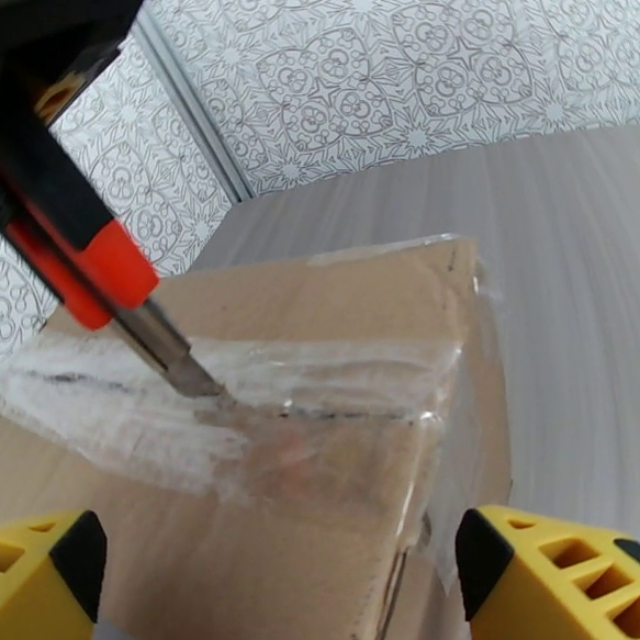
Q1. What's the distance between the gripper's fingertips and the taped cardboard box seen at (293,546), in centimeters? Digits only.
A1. 0.3

